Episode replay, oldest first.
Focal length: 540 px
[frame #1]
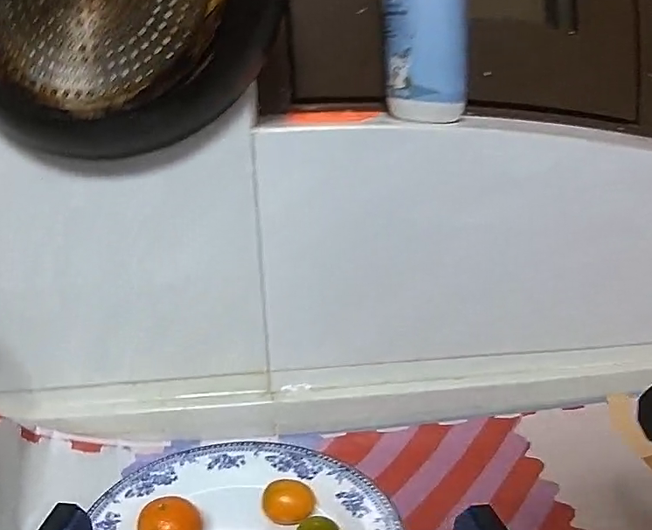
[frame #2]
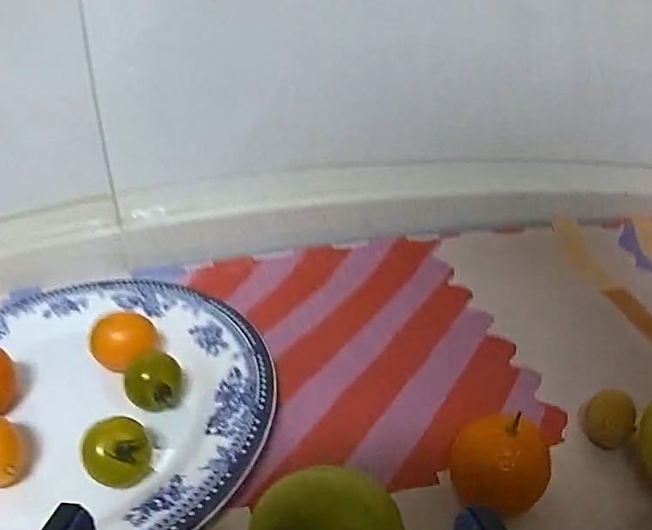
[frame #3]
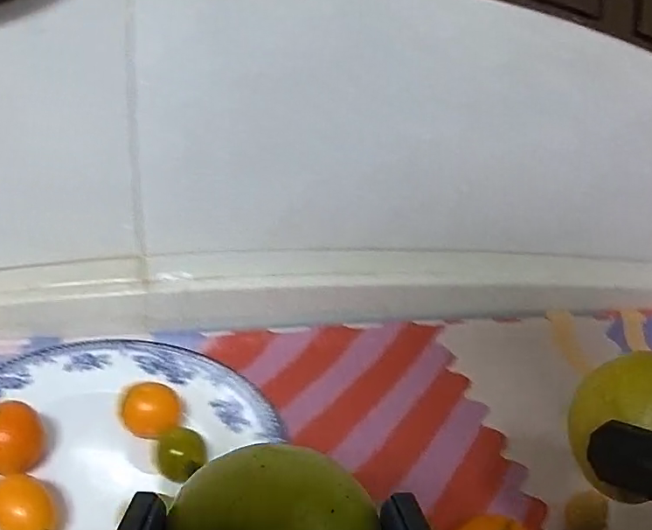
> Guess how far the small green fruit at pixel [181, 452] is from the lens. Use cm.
23.9
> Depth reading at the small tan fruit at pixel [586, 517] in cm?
22.8
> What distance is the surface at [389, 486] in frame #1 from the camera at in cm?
36.7
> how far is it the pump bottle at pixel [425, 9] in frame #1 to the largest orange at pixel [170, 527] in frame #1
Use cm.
38.4
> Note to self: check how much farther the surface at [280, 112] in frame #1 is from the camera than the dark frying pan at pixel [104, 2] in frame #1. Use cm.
14.1
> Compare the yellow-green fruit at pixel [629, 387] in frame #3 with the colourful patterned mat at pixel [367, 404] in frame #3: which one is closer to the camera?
yellow-green fruit
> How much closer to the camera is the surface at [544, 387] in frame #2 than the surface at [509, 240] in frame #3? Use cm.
14.6
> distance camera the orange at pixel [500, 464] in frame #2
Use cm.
17.5
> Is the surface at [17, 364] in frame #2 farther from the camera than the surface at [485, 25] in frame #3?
No
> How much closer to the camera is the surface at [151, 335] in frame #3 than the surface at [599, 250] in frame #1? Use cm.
7.3
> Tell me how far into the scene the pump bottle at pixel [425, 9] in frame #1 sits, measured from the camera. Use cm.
34.8
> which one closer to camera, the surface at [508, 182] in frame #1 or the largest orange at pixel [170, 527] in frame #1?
largest orange at pixel [170, 527] in frame #1
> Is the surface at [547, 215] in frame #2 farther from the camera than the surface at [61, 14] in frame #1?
Yes
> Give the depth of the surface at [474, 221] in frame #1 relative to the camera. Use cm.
39.6
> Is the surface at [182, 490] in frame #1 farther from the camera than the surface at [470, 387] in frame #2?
Yes
